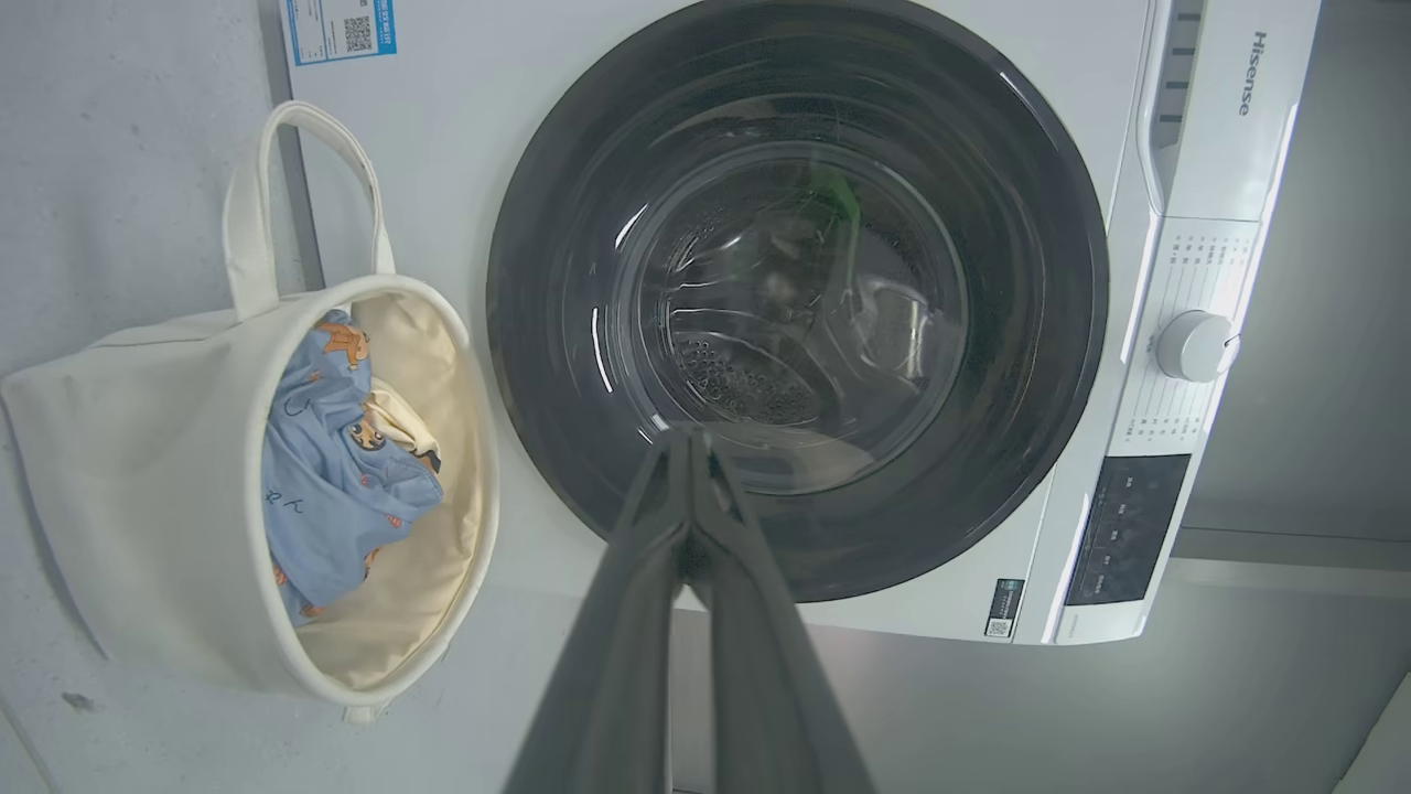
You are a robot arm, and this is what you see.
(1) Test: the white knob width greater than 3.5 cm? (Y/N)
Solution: Y
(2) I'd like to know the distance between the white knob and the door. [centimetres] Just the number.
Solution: 30.5
